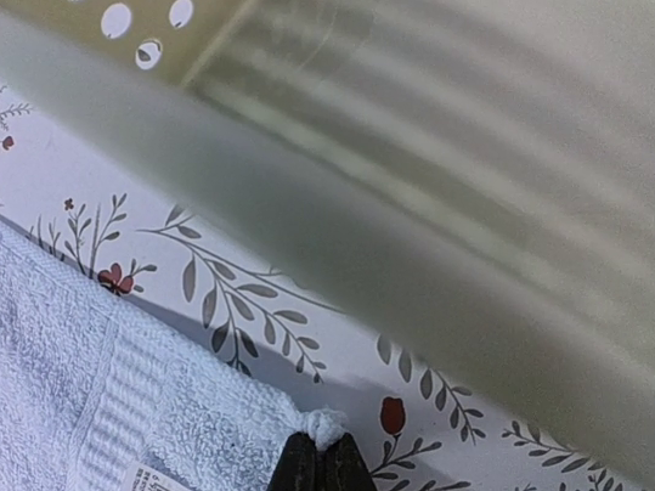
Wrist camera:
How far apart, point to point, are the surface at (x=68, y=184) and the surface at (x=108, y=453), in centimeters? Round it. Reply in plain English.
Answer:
The direct distance between the surface at (x=68, y=184) and the surface at (x=108, y=453) works out to 9 centimeters.
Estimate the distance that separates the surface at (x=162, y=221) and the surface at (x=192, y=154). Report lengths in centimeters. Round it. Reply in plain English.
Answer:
From the surface at (x=162, y=221) to the surface at (x=192, y=154) it is 2 centimeters.
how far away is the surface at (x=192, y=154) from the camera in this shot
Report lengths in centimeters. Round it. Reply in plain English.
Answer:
The range from the camera to the surface at (x=192, y=154) is 11 centimeters.
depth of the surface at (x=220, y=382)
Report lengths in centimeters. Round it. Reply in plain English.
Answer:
Seen from the camera, the surface at (x=220, y=382) lies at a depth of 10 centimeters.
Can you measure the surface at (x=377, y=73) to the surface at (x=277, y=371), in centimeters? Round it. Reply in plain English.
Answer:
The surface at (x=377, y=73) and the surface at (x=277, y=371) are 8 centimeters apart.
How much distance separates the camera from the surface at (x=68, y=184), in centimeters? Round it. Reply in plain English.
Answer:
The range from the camera to the surface at (x=68, y=184) is 12 centimeters.
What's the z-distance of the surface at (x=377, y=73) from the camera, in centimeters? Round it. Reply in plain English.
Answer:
The camera sees the surface at (x=377, y=73) at a depth of 11 centimeters.
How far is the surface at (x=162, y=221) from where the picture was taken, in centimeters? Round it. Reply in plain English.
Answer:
By my estimate, the surface at (x=162, y=221) is 11 centimeters from the camera.
